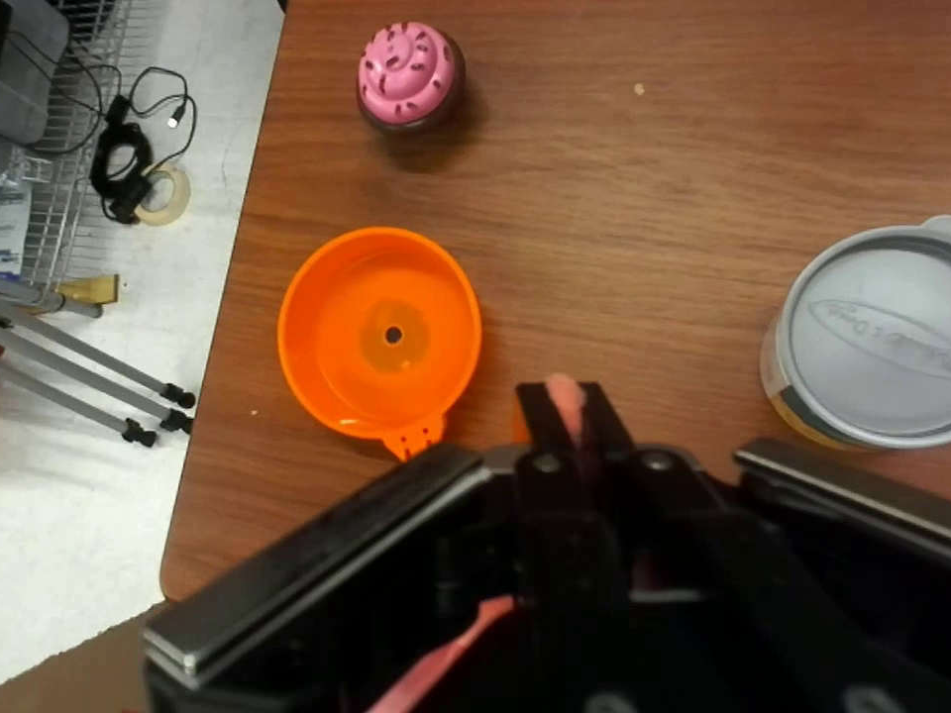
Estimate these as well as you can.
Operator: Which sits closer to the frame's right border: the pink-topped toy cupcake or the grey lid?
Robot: The grey lid
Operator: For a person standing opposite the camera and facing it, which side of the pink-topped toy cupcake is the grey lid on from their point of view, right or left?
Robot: Left
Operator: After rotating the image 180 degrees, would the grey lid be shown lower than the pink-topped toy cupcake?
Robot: No
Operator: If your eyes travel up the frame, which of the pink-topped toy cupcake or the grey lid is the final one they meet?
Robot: The pink-topped toy cupcake
